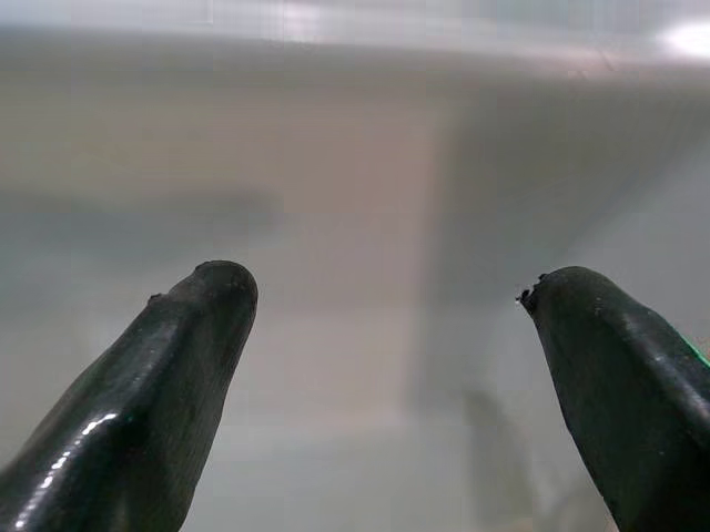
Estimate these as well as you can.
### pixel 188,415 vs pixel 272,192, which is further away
pixel 272,192

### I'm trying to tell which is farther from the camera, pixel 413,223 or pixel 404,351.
pixel 404,351

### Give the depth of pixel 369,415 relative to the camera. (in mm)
236 mm

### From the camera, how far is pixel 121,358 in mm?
61 mm

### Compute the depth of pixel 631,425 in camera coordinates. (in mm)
66 mm

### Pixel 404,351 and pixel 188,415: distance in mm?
168 mm

